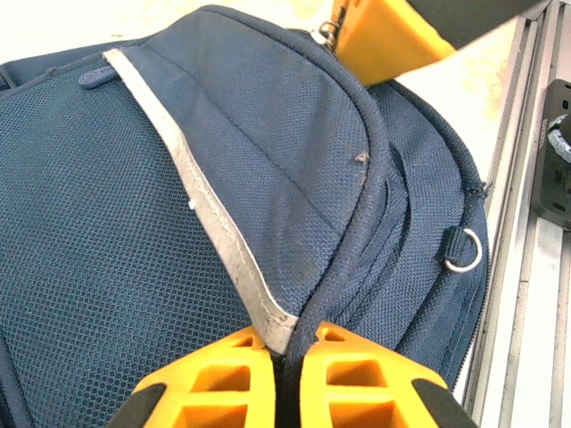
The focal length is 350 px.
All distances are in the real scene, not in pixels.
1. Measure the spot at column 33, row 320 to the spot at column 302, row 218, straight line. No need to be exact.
12 cm
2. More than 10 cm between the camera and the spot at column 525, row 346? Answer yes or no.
yes
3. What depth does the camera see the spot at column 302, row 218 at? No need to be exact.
9 cm
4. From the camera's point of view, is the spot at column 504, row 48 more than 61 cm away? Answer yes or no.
no
